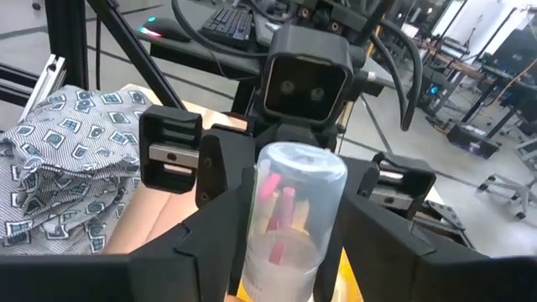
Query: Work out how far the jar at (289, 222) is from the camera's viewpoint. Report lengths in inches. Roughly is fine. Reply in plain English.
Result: Its depth is about 4 inches.
